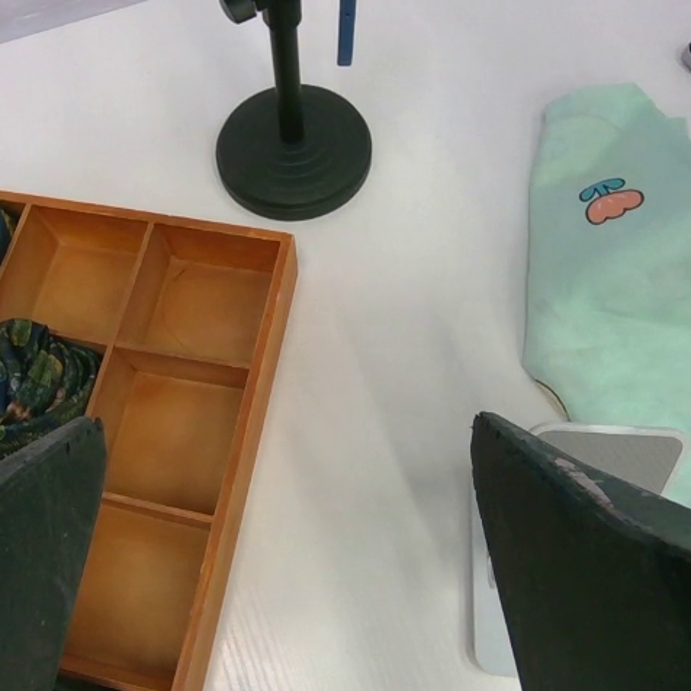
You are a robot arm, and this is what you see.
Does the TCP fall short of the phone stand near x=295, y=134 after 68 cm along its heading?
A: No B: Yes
A: No
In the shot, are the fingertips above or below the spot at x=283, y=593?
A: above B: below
A: above
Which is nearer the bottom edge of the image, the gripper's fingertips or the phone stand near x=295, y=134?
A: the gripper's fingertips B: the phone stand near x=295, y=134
A: the gripper's fingertips
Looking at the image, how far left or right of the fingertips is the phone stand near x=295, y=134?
Right by 0.5 cm.
